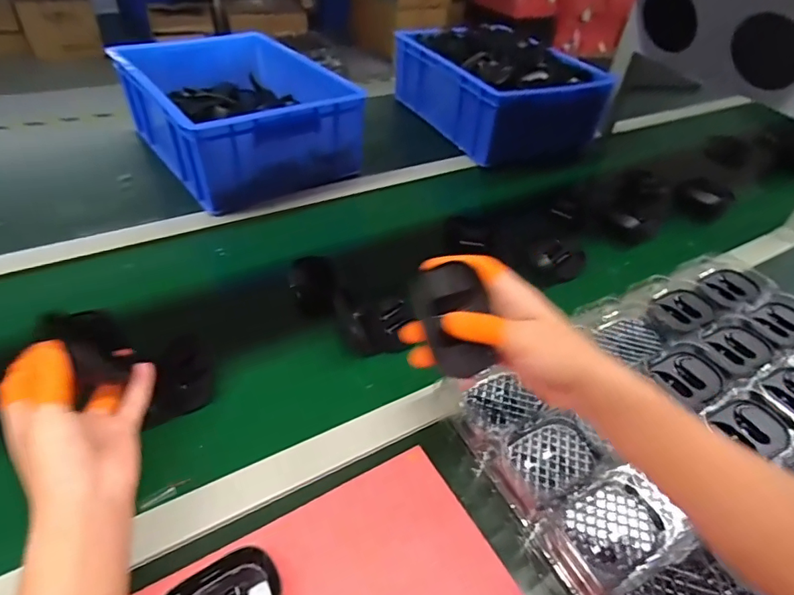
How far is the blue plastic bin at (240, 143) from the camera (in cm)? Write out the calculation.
Edges: (127, 104), (365, 104)
Real size ≈ 43.5 cm
Size in pixels = 365 − 127 = 238 px
Focal length ≈ 490 px
Depth = focal length × real size ÷ size in pixels = 490 × 43.5 ÷ 238 = 89.6 cm
